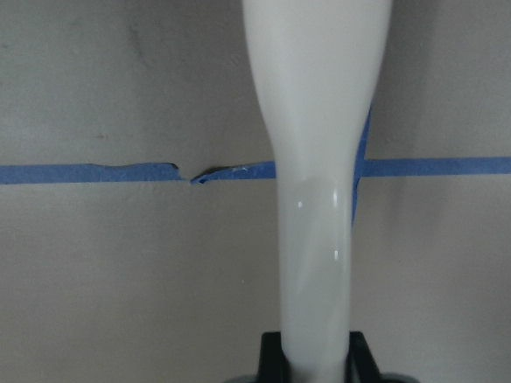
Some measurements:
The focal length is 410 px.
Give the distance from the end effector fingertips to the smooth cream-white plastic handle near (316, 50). That's about 11.3 cm.
